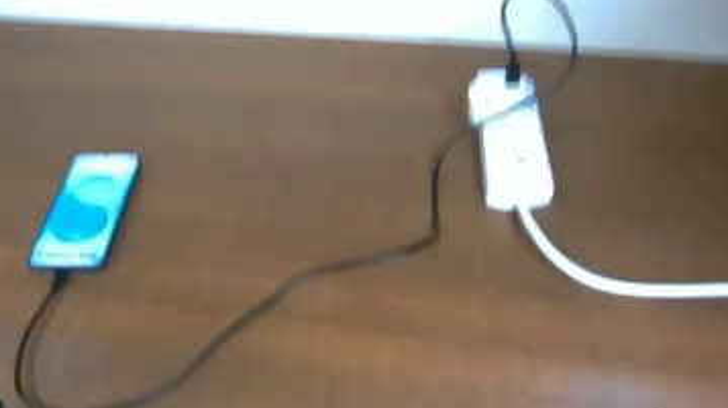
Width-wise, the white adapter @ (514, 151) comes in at 68 millimeters.
